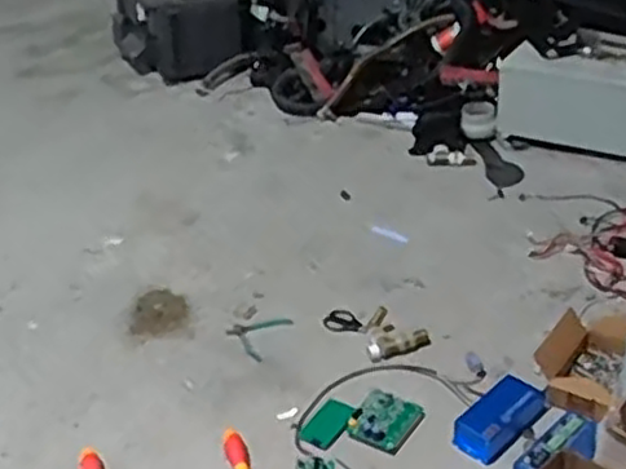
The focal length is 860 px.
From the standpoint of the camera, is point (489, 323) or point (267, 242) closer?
point (489, 323)

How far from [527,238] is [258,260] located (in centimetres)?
57.0

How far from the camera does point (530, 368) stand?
1.473m

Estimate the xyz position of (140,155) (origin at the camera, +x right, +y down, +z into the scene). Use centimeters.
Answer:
(-44.4, -20.2, 225.9)

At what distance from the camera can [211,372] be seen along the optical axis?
158.1 cm

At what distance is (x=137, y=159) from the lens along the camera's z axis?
223.7 cm

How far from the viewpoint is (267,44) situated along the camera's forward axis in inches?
97.60

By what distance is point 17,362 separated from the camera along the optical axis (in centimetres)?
162.7

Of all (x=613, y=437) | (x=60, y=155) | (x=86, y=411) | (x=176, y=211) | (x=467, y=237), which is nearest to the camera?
(x=613, y=437)

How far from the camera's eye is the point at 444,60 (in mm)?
2171

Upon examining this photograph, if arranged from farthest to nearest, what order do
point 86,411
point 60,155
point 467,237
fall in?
point 60,155 > point 467,237 > point 86,411

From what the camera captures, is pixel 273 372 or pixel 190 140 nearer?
pixel 273 372

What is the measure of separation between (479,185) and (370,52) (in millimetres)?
569

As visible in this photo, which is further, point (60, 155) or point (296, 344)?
point (60, 155)

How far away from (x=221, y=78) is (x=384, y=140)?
2.075 ft

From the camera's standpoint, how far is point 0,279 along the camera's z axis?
6.068 ft

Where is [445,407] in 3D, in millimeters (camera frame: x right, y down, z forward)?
(223, 291, 1412)

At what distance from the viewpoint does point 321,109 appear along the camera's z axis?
2.312 m

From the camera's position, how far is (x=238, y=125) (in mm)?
2319

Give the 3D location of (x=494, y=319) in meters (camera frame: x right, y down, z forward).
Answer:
(0.343, 0.161, 1.592)

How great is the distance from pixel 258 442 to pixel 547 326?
22.35 inches

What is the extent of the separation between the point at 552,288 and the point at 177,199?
91.2cm

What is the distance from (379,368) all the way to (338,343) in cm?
10.8
